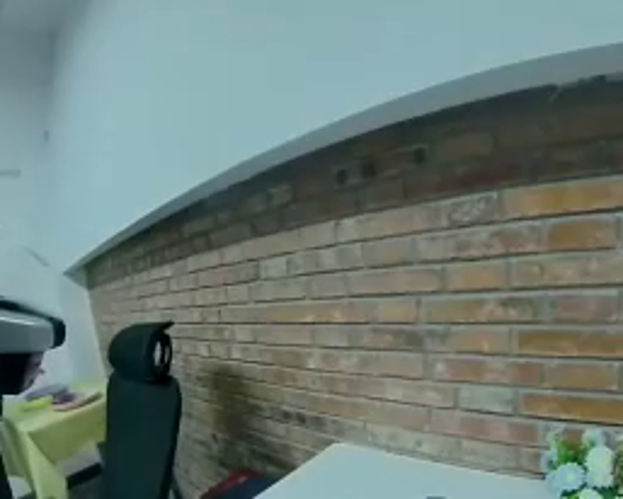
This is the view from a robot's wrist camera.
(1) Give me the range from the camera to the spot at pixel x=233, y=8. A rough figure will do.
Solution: 835 mm
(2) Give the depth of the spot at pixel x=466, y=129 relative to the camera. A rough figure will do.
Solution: 603 mm
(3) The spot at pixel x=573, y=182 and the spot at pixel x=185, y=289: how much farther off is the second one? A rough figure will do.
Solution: 893 mm
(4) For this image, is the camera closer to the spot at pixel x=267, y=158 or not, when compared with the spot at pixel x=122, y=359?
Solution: yes
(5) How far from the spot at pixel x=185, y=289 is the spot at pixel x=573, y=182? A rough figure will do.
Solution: 1256 mm
